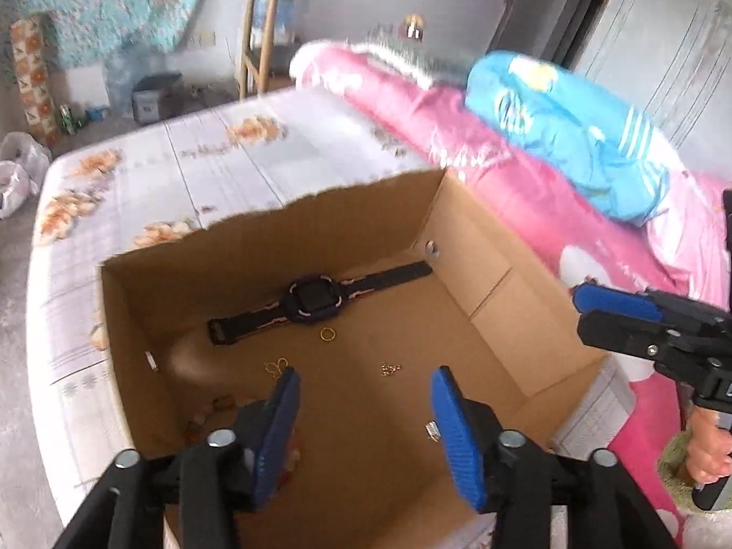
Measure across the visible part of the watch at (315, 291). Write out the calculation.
Physical size ~ 4.4 cm
Edge pixels: (311, 275), (324, 321)
Size in pixels = sqrt((324 - 311)**2 + (321 - 275)**2) = 48 px
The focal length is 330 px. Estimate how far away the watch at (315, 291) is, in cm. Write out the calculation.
Distance = focal length * physical size / size in pixels = 330 * 4.4 / 48 = 30.3 cm
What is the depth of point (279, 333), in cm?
27.4
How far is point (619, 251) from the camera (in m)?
0.461
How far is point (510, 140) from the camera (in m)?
0.584
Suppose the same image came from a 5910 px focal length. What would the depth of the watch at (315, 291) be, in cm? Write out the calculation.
Distance = focal length * physical size / size in pixels = 5910 * 4.4 / 48 = 541.8 cm
